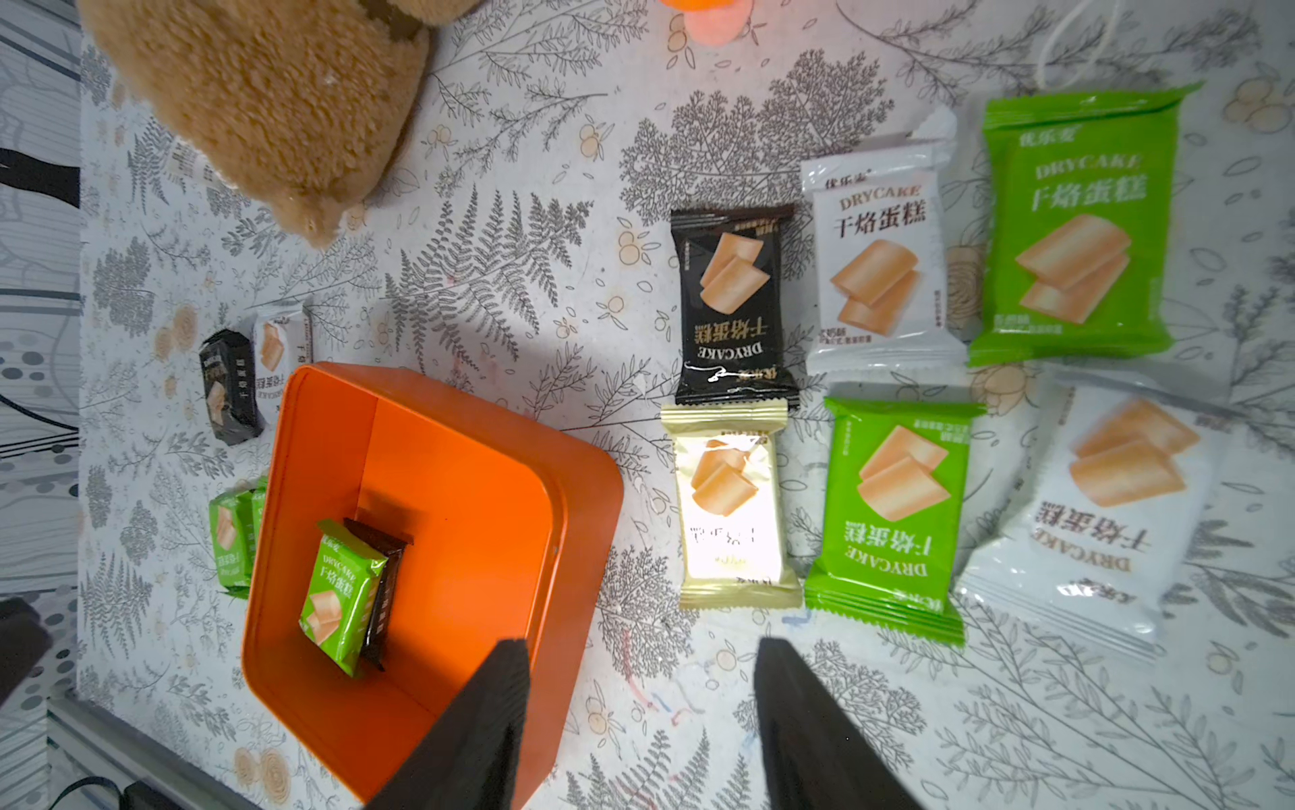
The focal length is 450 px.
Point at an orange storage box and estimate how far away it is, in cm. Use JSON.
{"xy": [398, 453], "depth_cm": 29.0}
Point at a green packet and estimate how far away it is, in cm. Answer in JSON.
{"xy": [1081, 150], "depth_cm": 14.7}
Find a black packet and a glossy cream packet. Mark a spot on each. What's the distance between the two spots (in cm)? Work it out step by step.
Black packet: at (735, 369), depth ≈ 19.2 cm
Glossy cream packet: at (739, 572), depth ≈ 19.3 cm
Difference in the image plane ≈ 8.0 cm
Depth difference = 19.3 - 19.2 = 0.1 cm
Straight-line distance = √(difference in the image plane² + depth difference²) = √(8.0² + 0.1²) = 8.0 cm
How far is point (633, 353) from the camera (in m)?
0.228
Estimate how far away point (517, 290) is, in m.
0.255
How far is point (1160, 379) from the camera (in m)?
0.150
